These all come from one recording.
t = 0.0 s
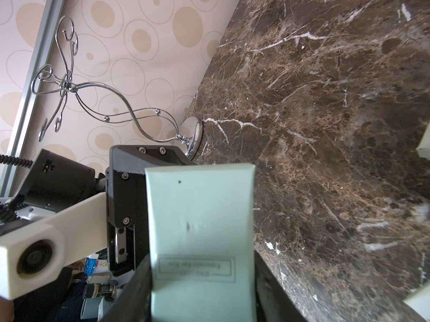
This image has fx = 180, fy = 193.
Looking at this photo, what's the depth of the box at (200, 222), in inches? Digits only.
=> 3.1
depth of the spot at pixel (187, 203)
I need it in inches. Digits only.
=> 3.2
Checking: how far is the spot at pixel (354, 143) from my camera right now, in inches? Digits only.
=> 8.4
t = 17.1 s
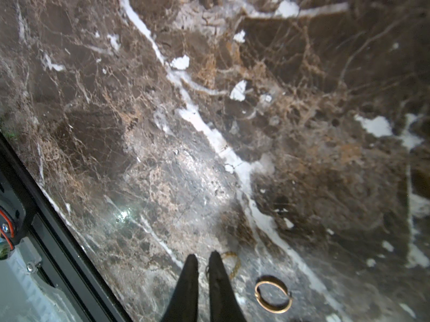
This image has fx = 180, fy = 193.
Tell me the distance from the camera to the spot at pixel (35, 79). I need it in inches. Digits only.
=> 5.9
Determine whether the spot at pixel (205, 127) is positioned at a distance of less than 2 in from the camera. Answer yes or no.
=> No.
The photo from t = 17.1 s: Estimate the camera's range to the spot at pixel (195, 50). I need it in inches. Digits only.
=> 4.0
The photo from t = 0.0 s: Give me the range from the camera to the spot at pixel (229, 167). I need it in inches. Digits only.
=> 3.2
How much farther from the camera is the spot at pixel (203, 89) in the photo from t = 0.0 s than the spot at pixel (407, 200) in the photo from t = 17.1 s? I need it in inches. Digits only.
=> 19.5
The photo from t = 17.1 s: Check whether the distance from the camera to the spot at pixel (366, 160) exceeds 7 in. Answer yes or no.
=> No.
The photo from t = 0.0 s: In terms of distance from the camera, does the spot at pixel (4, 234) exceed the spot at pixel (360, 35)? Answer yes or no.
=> No.
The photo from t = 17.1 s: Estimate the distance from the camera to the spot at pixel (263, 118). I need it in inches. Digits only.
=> 3.8
